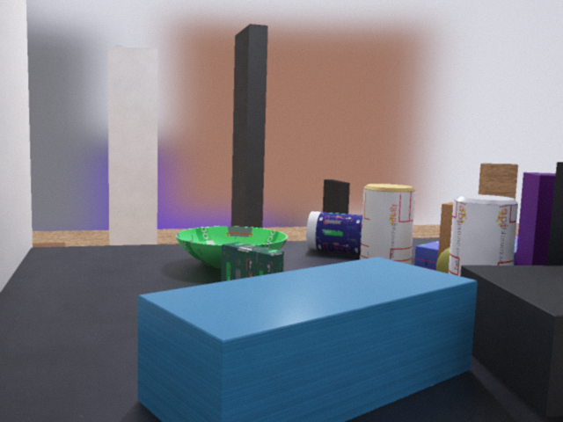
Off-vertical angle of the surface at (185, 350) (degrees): 0 degrees
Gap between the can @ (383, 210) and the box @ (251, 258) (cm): 12.3 cm
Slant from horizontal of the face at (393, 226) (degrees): 90 degrees
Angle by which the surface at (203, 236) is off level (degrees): 52 degrees
